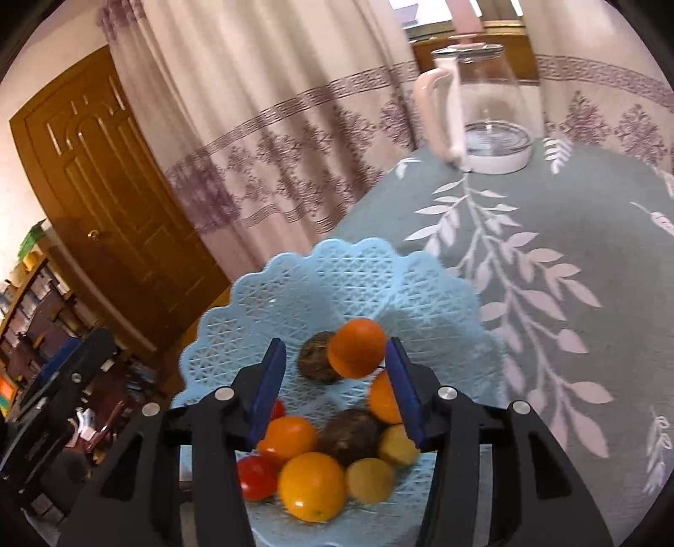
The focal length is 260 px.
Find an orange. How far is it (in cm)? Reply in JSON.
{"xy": [357, 346], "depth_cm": 14.6}
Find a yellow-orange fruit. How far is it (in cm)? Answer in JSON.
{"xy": [311, 486], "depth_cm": 9.6}
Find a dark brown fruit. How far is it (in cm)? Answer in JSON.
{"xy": [316, 358], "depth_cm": 17.6}
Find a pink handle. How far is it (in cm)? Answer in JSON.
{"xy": [425, 105], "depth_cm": 25.0}
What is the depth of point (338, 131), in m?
0.62
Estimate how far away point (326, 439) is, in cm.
13.4
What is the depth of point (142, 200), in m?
1.22
